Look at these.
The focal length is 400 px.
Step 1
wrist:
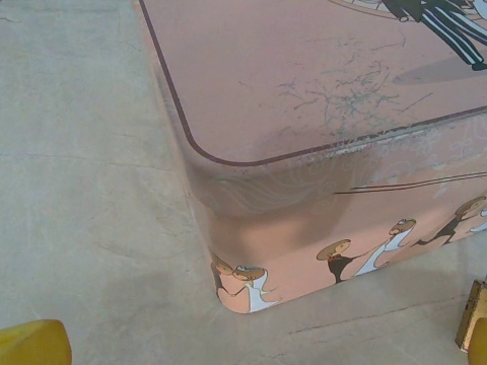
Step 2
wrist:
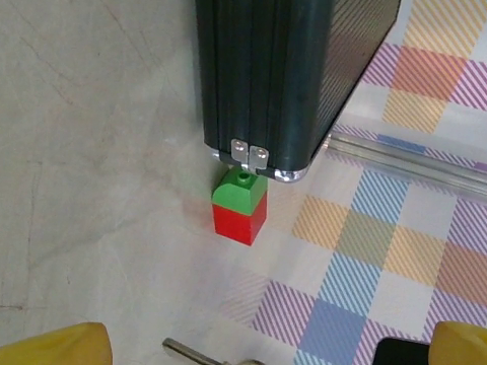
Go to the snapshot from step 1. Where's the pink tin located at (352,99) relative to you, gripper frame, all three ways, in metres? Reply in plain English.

0.023 m to the right, 0.047 m up and 0.041 m forward.

